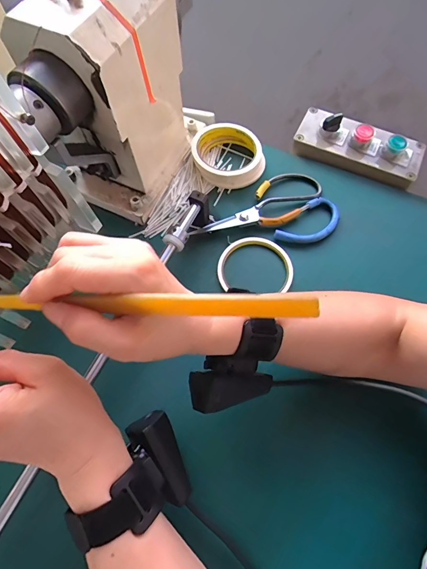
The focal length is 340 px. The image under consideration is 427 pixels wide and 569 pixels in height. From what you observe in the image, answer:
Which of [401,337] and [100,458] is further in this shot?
[401,337]

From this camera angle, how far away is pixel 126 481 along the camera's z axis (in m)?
0.235

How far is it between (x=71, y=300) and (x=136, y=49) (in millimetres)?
252

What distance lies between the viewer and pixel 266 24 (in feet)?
3.050

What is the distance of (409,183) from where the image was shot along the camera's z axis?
456 mm

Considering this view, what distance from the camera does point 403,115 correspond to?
0.938 metres

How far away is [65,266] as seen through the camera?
18.7 centimetres

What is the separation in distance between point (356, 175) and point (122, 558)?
1.618 feet

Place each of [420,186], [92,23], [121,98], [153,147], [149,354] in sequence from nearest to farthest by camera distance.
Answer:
[149,354]
[92,23]
[121,98]
[153,147]
[420,186]

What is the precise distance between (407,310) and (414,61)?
63.1 cm

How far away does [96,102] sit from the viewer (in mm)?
316

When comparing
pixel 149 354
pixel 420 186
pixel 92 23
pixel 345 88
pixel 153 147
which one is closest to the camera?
pixel 149 354

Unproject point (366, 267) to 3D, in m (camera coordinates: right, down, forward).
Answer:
(0.255, -0.028, 0.562)

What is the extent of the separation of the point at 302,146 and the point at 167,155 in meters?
0.196

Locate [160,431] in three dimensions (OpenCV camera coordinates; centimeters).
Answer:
(-4.3, 12.1, 29.0)

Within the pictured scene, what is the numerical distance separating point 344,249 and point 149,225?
0.316 metres

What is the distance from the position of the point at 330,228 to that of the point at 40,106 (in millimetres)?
332

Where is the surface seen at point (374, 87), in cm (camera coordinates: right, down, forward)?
(41.9, -51.2, 86.0)

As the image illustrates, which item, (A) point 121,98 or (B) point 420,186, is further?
(B) point 420,186

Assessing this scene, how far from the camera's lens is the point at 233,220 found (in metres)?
0.431

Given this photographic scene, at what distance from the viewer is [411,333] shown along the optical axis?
0.287 metres

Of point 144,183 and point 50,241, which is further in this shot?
point 144,183

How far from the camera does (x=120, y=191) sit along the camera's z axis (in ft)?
1.459
